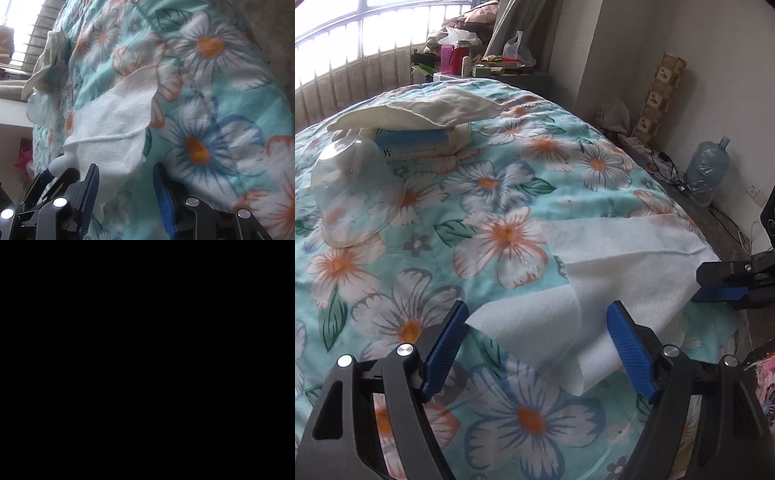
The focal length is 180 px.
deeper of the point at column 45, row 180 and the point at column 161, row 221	The point at column 45, row 180.
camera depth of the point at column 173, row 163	10cm.
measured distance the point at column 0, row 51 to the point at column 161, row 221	217cm.
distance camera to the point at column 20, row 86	128cm.
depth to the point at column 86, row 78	19cm.
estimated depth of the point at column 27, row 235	6cm.
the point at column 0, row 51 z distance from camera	132cm.
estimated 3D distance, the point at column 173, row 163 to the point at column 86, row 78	14cm.
